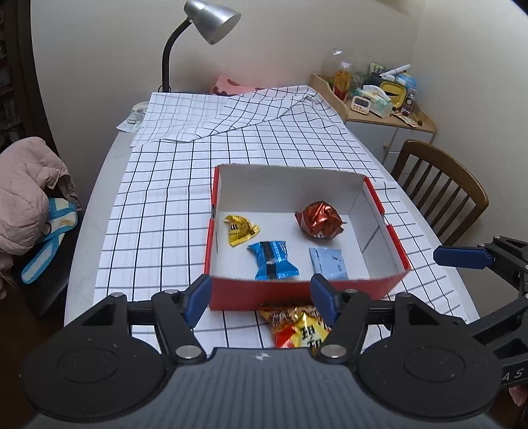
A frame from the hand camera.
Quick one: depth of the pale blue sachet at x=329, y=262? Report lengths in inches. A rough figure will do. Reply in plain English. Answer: The pale blue sachet at x=329, y=262 lies at roughly 16 in from the camera.
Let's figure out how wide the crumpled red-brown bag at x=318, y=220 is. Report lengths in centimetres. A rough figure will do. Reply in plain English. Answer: The crumpled red-brown bag at x=318, y=220 has a width of 7 cm.
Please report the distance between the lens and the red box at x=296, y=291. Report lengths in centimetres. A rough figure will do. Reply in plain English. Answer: The red box at x=296, y=291 appears at a camera distance of 30 cm.
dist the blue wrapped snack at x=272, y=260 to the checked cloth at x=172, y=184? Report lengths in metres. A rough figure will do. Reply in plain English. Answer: The estimated distance from the checked cloth at x=172, y=184 to the blue wrapped snack at x=272, y=260 is 0.30 m.
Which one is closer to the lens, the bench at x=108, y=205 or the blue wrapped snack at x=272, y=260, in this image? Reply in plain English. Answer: Looking at the bench at x=108, y=205 and the blue wrapped snack at x=272, y=260, what sits nearer the lens is the blue wrapped snack.
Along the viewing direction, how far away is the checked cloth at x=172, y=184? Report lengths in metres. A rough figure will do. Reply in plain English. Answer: The checked cloth at x=172, y=184 sits 0.52 m from the camera.
